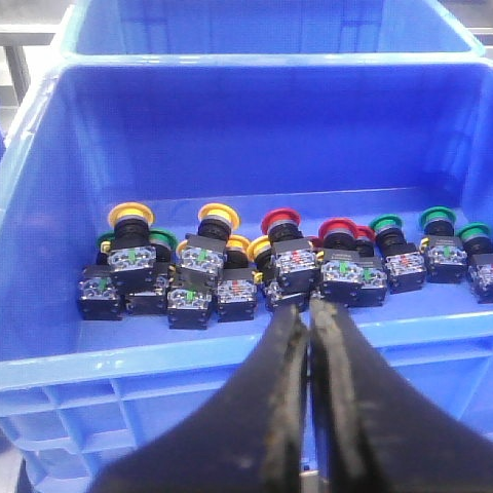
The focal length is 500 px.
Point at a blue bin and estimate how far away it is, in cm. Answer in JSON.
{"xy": [103, 26], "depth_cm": 61.6}
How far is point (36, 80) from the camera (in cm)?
41.8
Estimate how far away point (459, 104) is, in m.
0.54
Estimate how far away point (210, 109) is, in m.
0.49
